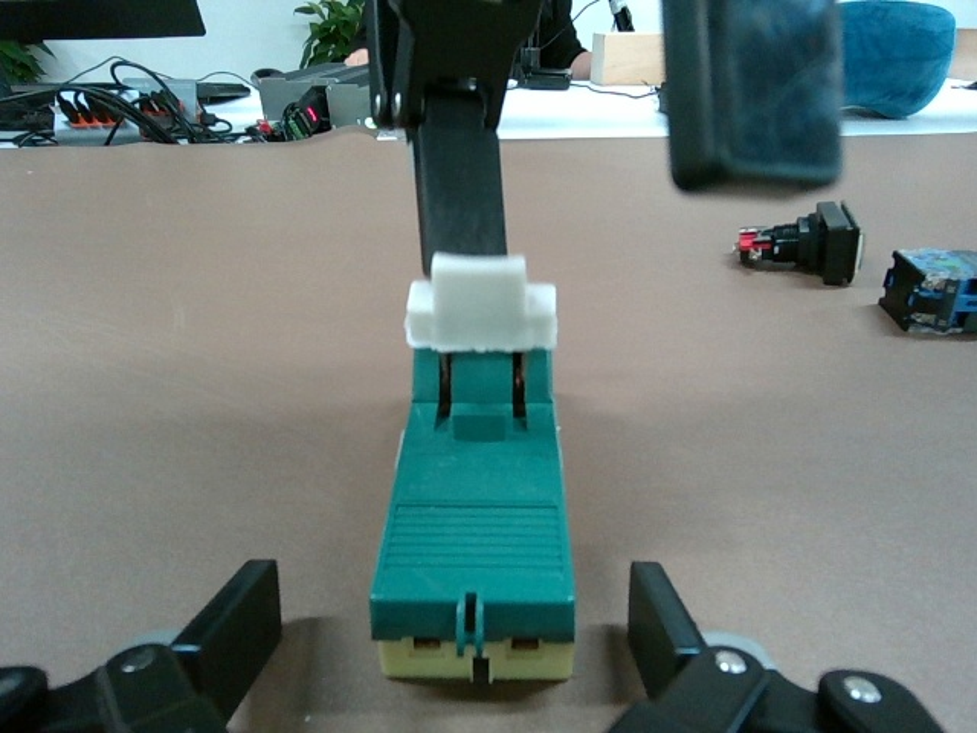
What's the distance from the claw tips to the load switch at [475, 535]? Measure in cm. Reply in plain English.
=> About 4.0 cm.
